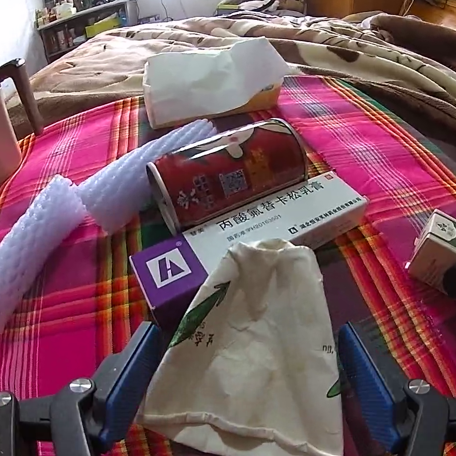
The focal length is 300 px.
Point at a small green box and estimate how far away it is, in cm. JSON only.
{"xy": [447, 239], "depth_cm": 13.2}
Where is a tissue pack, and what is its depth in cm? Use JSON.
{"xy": [205, 79], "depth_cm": 24.2}
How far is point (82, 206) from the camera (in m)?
0.175
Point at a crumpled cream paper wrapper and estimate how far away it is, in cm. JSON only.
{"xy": [253, 350], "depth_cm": 11.1}
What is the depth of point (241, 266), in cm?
11.7
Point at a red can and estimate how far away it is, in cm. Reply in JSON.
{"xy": [229, 171], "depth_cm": 15.0}
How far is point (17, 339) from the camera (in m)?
0.129
